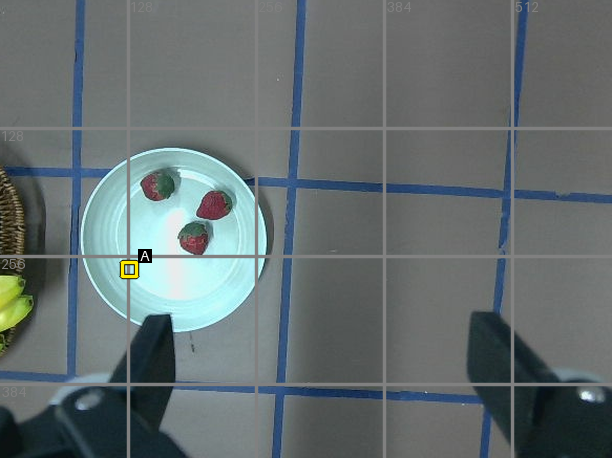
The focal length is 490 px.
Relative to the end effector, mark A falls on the left.
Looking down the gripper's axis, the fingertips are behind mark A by 0.37 metres.
